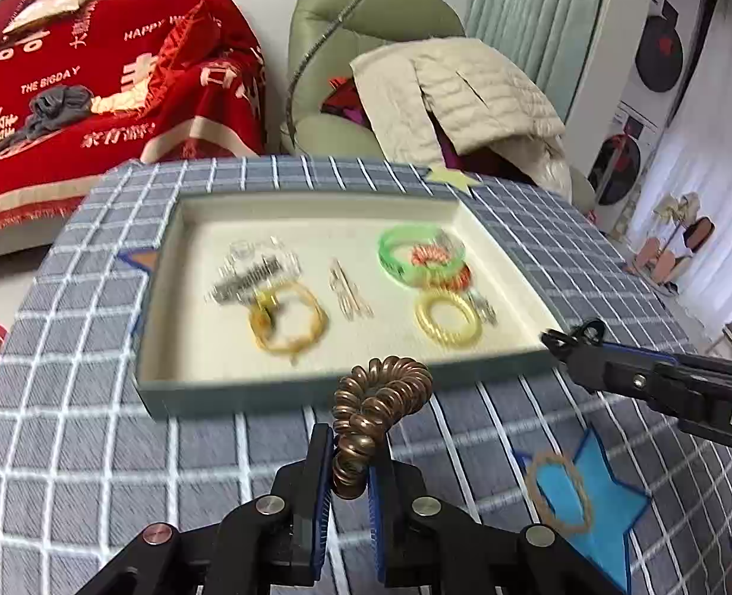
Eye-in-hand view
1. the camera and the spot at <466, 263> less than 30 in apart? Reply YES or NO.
YES.
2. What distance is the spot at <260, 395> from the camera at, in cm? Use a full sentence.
Seen from the camera, the spot at <260, 395> lies at a depth of 18.1 cm.
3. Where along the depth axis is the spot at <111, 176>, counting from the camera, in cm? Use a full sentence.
Relative to the camera, the spot at <111, 176> sits at a depth of 38.3 cm.
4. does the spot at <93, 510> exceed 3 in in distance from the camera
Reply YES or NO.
YES.
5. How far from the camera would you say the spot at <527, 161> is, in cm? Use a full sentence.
The camera is separated from the spot at <527, 161> by 79.5 cm.
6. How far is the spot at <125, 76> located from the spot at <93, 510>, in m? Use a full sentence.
As the crow flies, the spot at <125, 76> to the spot at <93, 510> is 1.541 m.
